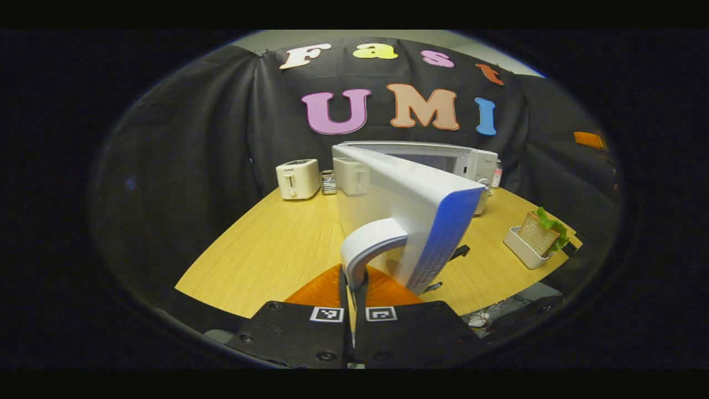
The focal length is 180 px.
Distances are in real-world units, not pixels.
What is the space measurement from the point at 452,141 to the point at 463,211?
0.859 meters

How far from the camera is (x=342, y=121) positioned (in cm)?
70.6

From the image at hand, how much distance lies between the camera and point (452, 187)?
75 millimetres

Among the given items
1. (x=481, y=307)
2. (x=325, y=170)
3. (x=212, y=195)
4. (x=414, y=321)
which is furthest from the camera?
(x=325, y=170)

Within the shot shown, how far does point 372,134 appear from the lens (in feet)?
2.428

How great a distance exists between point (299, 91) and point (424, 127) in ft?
1.999

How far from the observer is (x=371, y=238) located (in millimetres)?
101

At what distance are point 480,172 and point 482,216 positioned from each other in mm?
174

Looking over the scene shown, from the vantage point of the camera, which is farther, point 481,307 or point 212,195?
point 212,195

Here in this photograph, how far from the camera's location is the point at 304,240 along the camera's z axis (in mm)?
393

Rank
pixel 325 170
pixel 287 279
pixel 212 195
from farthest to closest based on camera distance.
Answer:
pixel 325 170 → pixel 212 195 → pixel 287 279

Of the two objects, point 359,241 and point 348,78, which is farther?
point 348,78

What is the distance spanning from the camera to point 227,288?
0.752 ft

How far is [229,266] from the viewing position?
288 mm

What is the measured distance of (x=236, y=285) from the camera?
242 mm

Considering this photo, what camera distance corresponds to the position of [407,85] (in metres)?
0.592

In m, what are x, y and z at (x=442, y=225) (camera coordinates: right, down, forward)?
(0.042, 0.011, 0.078)

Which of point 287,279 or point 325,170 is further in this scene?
point 325,170

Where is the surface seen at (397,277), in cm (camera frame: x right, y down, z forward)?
(3.0, 5.8, 11.4)

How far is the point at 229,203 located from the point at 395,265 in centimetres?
81.7

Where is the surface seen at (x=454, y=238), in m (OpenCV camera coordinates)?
(0.056, 0.021, 0.087)

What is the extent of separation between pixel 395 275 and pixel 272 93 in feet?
3.062

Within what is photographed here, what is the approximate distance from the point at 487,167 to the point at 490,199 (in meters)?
0.308
